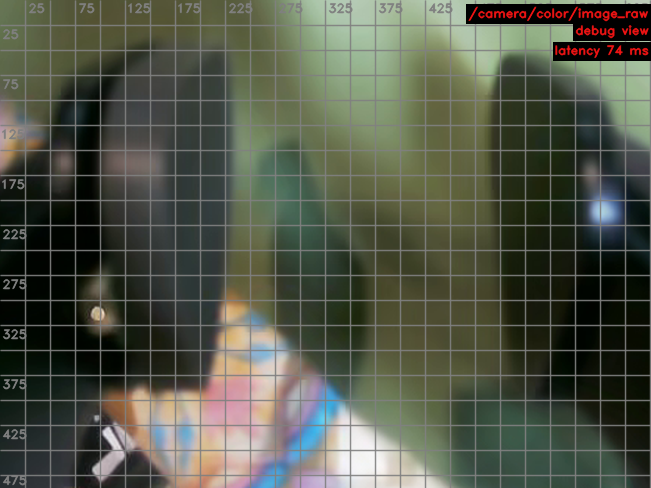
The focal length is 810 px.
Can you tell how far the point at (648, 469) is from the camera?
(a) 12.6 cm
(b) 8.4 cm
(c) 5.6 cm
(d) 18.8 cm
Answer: b
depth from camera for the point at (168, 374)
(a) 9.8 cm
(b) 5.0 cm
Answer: a
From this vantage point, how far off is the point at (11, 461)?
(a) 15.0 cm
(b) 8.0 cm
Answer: b
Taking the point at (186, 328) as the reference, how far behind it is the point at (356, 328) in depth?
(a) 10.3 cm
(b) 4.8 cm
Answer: a
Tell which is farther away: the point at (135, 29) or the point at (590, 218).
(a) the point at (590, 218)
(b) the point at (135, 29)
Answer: b
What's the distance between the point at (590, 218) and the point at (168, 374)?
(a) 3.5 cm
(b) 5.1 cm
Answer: b
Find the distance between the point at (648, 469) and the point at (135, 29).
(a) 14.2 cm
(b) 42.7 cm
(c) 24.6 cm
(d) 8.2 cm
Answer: a
